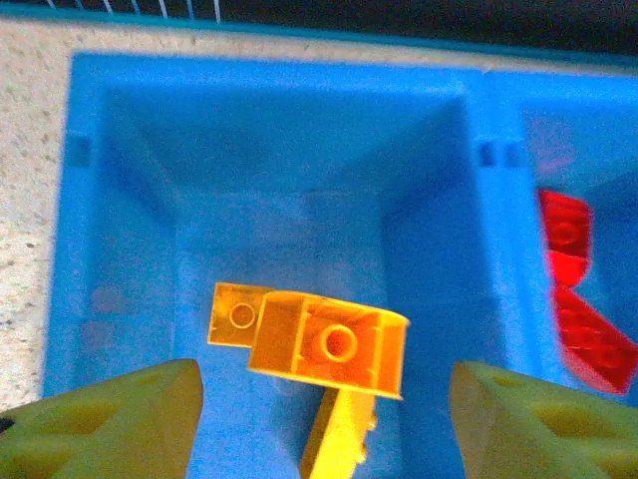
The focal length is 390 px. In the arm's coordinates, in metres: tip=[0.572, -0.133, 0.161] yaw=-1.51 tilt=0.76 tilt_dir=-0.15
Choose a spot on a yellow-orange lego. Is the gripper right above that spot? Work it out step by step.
Yellow-orange lego: pixel (317, 339)
Spot straight below the gripper: (300, 369)
Gap right in the image: about 0.007 m
Gap up in the image: about 0.011 m
Image right, in the arm's axes = (cos(yaw), sin(yaw)) = (cos(-1.51), sin(-1.51)) = (0.061, -0.998)
Image up, in the arm's axes = (-sin(yaw), cos(yaw)) = (0.998, 0.061)
Move = gap right * image right + gap up * image up = 0.007 * (0.061, -0.998) + 0.011 * (0.998, 0.061) = (0.011, -0.006) m
New position = tip + move = (0.572, -0.133) + (0.011, -0.006) = (0.583, -0.139) m
Distance to move = sqrt(0.011^2 + (-0.006)^2) = 0.013 m
Lined up (within 0.02 m)? 0.013 < 0.02, so yes
